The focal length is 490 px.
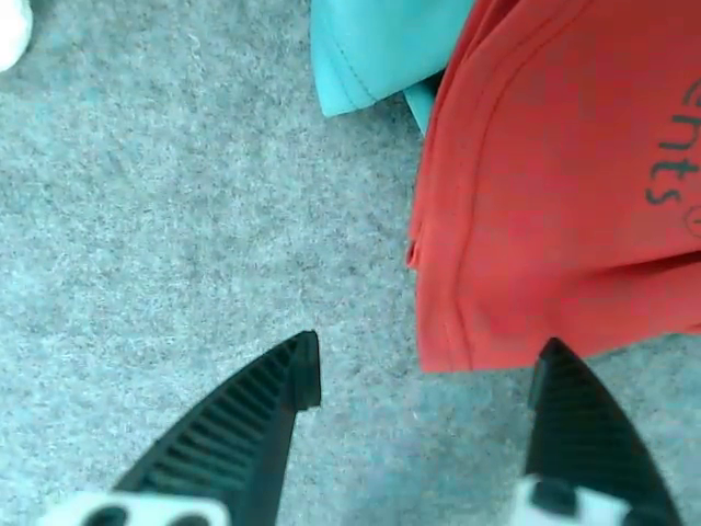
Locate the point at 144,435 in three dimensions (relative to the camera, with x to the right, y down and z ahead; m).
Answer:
(-0.093, 0.078, 0.226)

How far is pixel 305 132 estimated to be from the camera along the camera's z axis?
16.8cm

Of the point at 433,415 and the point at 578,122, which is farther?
the point at 433,415

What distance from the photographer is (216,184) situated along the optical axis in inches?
6.89

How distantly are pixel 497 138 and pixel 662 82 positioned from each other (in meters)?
0.05

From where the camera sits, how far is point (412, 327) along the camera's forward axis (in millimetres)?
205

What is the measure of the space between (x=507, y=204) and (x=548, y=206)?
0.041ft

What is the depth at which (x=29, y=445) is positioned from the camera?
0.23 meters

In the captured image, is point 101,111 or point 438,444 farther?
point 438,444

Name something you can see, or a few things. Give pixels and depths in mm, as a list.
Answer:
- bench (165, 219): 180 mm
- red shirt (548, 197): 148 mm

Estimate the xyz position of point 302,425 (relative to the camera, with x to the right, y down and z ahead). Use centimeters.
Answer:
(-2.1, 7.4, 22.6)

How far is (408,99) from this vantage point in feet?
0.50

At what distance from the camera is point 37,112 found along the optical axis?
0.16 metres

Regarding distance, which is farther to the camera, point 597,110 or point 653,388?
point 653,388

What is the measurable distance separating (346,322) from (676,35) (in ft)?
0.47

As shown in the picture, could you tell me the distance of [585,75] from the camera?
0.442 feet

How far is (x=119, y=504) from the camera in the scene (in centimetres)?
7.3

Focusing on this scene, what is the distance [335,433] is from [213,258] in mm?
101
